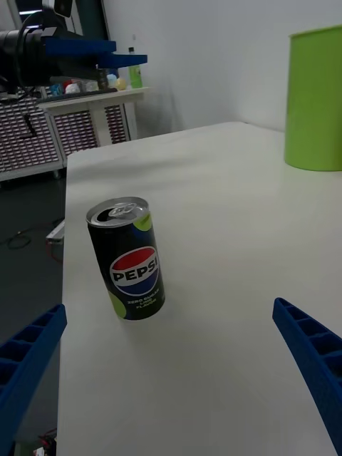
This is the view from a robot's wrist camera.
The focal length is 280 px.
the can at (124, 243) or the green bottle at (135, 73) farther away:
green bottle
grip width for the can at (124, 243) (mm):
49
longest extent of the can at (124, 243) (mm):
109
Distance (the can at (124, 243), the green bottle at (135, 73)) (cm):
163.0
